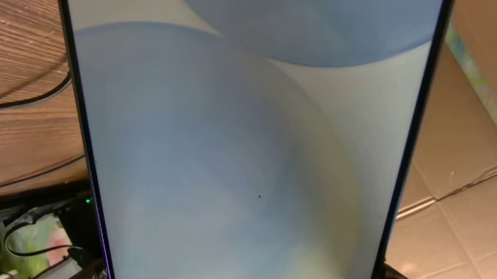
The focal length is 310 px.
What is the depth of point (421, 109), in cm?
7.0
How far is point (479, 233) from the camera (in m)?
0.836
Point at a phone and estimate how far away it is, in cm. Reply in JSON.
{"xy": [250, 90], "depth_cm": 6.9}
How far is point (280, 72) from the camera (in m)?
0.068
